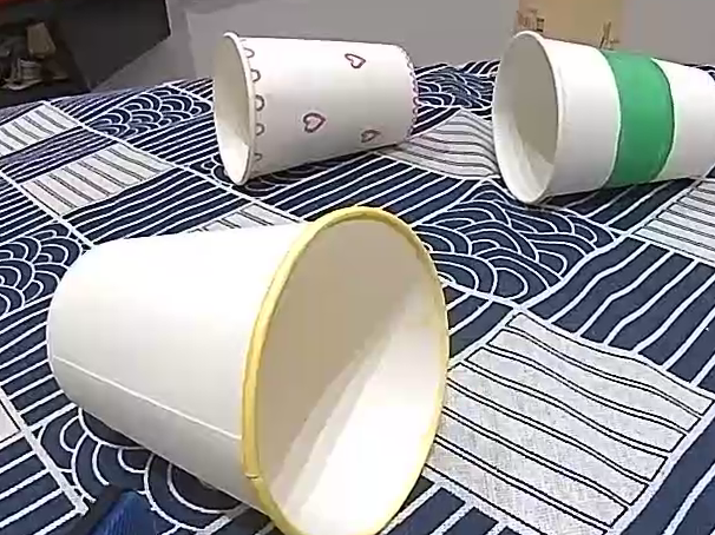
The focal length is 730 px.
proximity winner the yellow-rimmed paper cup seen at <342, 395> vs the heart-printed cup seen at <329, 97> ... The yellow-rimmed paper cup.
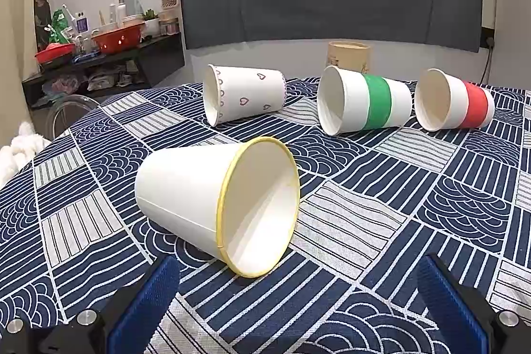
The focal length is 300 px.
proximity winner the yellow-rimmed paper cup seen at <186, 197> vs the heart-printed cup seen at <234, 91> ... The yellow-rimmed paper cup.
